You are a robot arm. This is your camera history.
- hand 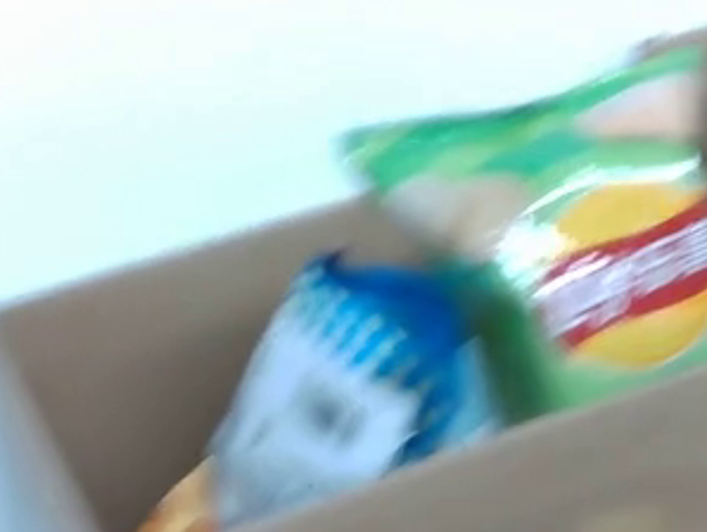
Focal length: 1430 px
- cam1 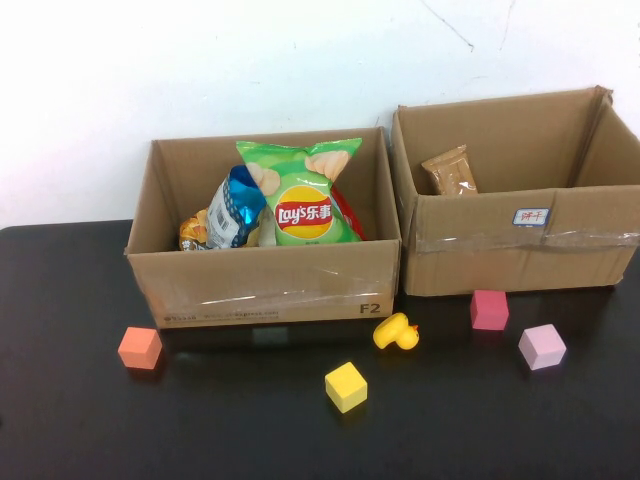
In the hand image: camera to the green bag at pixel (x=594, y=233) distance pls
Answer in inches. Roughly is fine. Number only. 19
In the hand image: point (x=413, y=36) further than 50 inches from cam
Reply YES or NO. NO
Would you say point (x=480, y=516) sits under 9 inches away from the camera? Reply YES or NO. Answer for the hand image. NO
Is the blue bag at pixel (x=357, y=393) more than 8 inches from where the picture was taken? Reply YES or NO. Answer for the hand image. YES
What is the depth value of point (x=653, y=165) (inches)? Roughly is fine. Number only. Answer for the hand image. 20
